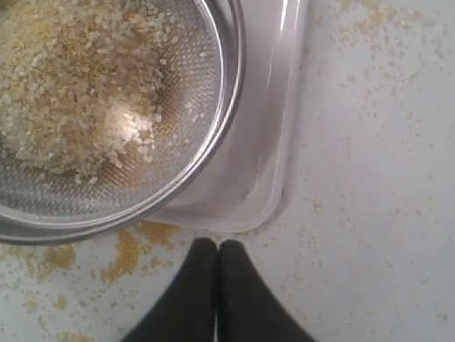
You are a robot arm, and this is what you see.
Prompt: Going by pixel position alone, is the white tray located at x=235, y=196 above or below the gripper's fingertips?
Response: Above

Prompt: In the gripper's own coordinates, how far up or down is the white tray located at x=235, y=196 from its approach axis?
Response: Down by 4.3 cm

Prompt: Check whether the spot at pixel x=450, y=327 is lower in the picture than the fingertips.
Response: Yep

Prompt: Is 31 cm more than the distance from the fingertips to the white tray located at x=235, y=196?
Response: Yep

